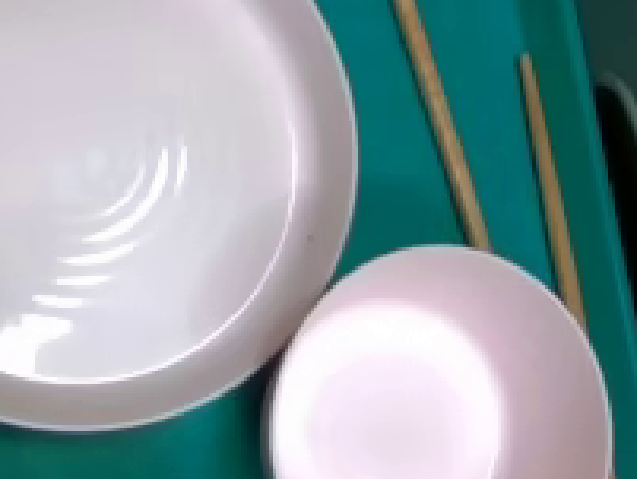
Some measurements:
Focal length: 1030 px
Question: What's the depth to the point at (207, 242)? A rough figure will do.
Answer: 14 in

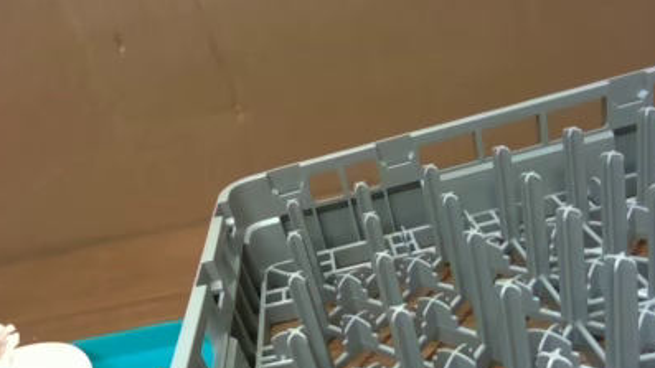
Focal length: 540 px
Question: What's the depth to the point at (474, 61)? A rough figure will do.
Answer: 23 in

